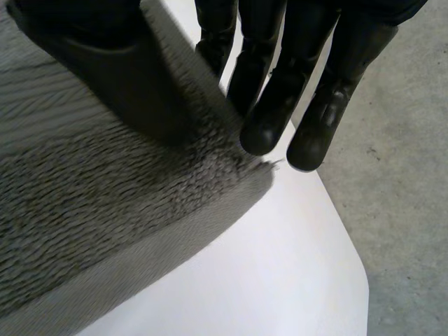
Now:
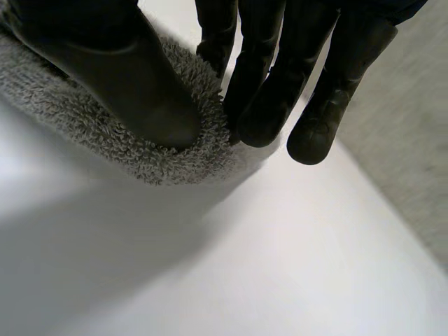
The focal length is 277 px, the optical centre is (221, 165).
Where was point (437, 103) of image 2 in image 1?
[394, 77]
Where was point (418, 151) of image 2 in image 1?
[364, 130]
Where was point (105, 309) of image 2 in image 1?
out of view
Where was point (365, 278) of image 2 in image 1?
[251, 271]
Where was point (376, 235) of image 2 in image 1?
[290, 217]
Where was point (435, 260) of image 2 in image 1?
[354, 247]
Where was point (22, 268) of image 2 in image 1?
out of view
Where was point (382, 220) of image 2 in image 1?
[306, 200]
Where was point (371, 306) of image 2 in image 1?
[244, 308]
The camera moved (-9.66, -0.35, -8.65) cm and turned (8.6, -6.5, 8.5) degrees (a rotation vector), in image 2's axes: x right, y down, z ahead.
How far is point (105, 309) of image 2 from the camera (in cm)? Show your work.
Same point in image 1: out of view, so can't triangulate
Estimated depth ≈ 13.3 cm
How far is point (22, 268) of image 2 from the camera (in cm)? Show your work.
Same point in image 1: out of view, so can't triangulate
Estimated depth ≈ 12.4 cm
